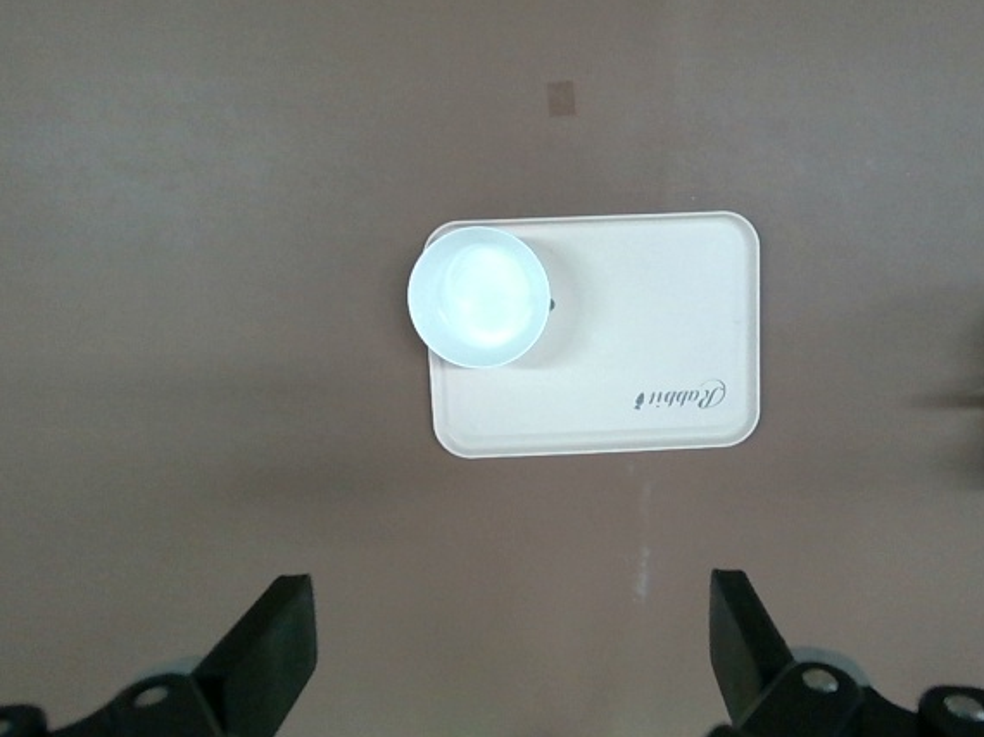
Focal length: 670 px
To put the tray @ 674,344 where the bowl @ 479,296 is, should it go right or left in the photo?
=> left
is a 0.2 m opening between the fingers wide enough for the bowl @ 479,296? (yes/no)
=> Yes
